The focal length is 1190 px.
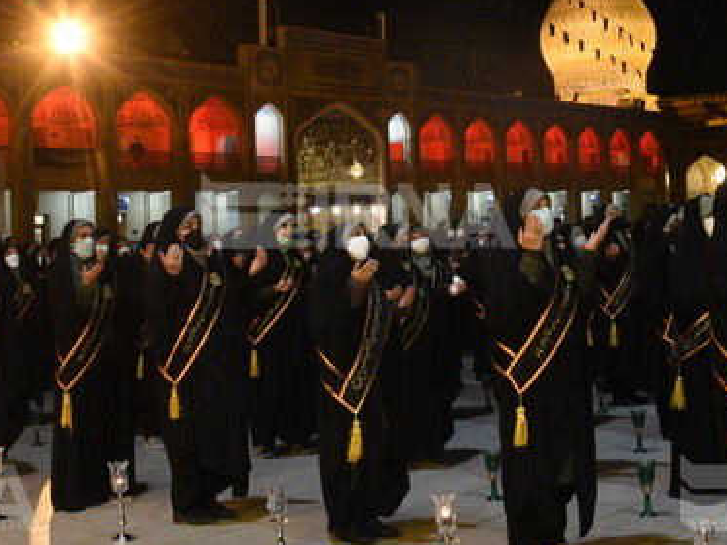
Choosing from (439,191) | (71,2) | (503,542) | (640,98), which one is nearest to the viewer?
(503,542)

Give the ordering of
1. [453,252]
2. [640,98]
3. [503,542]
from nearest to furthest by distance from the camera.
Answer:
[503,542], [453,252], [640,98]

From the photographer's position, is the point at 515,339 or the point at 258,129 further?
the point at 258,129

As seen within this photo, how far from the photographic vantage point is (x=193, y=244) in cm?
825

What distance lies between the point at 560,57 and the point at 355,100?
51.8ft

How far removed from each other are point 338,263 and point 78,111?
27568mm

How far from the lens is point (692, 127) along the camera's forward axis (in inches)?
1962

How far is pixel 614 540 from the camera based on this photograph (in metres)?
6.84

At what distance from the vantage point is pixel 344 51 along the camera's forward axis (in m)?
37.9

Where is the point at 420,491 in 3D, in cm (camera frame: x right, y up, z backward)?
(42, -156, -869)

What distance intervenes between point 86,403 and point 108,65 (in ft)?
84.0

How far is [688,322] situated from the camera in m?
7.39

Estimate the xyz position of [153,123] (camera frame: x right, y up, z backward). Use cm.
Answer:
(-604, 437, -3525)

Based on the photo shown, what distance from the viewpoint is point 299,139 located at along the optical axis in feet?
121

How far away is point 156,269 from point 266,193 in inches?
1000

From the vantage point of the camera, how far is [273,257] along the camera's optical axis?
10.8 meters

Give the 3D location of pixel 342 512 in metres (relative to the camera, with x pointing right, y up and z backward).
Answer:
(-0.11, -1.40, -7.17)

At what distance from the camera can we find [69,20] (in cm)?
3167

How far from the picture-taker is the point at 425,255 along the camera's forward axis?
39.3 ft

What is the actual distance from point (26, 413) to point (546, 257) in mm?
6755

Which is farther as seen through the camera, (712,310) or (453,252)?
(453,252)

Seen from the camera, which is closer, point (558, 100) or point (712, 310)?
point (712, 310)

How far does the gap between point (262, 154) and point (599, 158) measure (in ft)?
53.2
